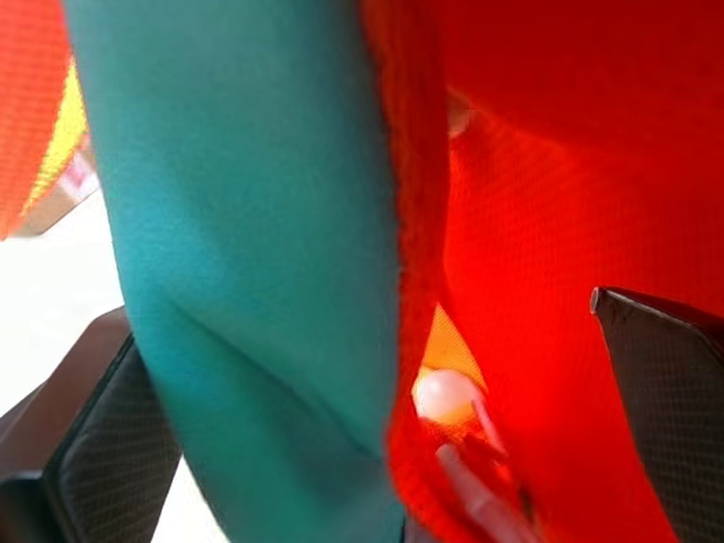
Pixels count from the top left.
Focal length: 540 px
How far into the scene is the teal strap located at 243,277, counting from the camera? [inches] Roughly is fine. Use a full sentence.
The distance from the camera to the teal strap located at 243,277 is 3 inches.
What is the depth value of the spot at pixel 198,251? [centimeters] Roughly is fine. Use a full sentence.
The range from the camera to the spot at pixel 198,251 is 7 centimeters.
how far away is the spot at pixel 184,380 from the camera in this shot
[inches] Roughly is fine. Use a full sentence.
In camera coordinates, the spot at pixel 184,380 has a depth of 3 inches.
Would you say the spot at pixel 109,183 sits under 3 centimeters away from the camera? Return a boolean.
False
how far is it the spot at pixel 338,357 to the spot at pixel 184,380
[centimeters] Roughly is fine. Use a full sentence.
As the crow flies, the spot at pixel 338,357 to the spot at pixel 184,380 is 2 centimeters.
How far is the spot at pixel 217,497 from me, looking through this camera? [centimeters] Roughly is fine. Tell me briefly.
The depth of the spot at pixel 217,497 is 8 centimeters.
